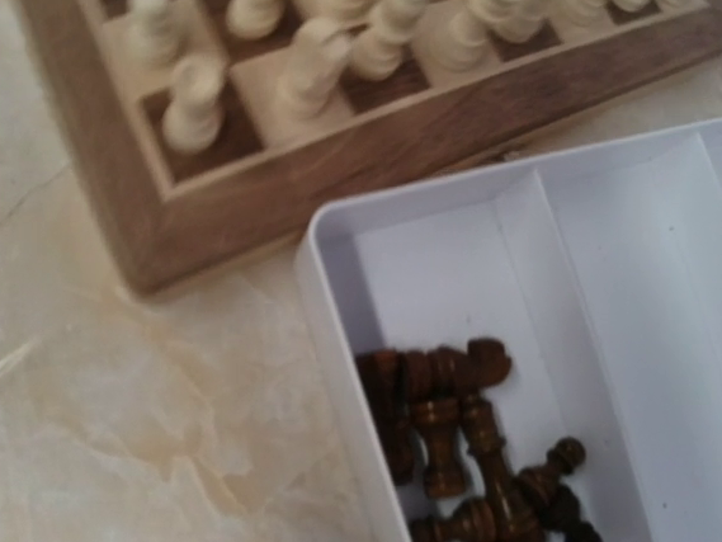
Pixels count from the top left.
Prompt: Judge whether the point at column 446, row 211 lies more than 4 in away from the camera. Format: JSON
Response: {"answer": true}

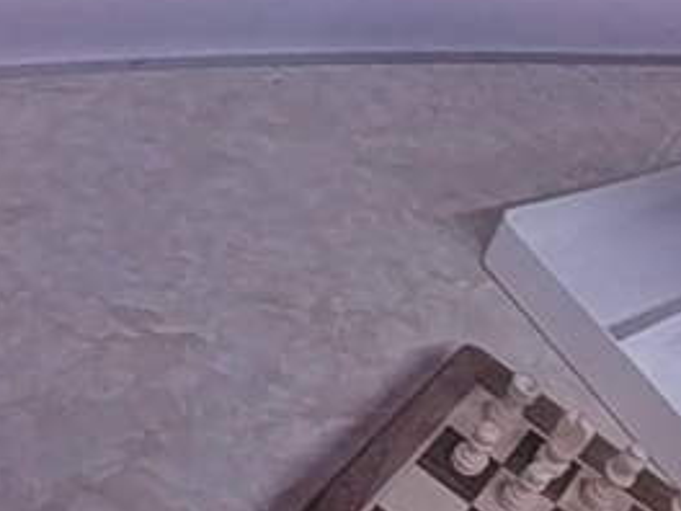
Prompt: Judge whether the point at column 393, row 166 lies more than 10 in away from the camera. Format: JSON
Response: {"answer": true}

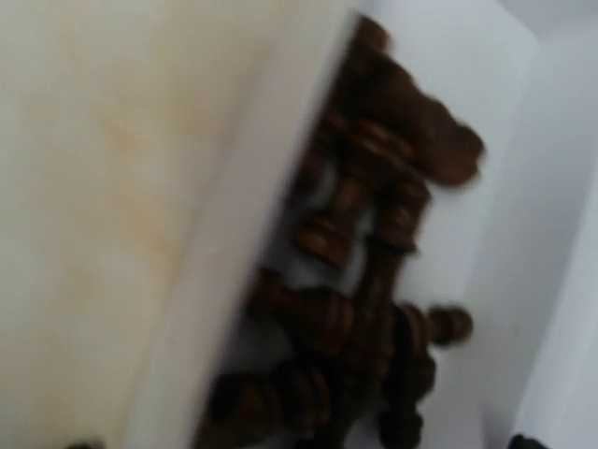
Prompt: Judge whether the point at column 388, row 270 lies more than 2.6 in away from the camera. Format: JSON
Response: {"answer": true}

